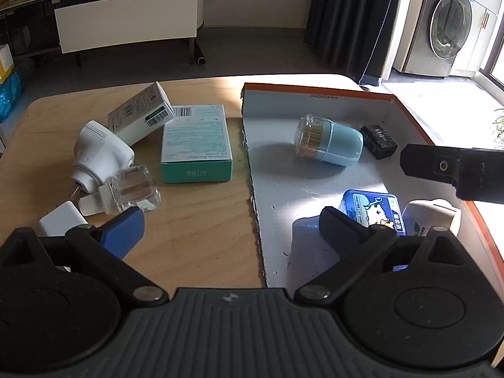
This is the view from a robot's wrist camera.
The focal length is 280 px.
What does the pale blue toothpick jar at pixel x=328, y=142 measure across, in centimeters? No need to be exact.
4 cm
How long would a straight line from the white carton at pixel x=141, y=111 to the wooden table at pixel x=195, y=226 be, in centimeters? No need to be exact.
13 cm
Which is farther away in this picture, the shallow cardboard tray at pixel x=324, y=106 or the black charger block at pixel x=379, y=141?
The shallow cardboard tray
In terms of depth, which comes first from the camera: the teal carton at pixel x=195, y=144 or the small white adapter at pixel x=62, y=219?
The small white adapter
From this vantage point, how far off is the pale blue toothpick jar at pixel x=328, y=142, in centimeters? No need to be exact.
28 cm
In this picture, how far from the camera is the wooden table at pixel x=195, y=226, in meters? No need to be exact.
0.24 m
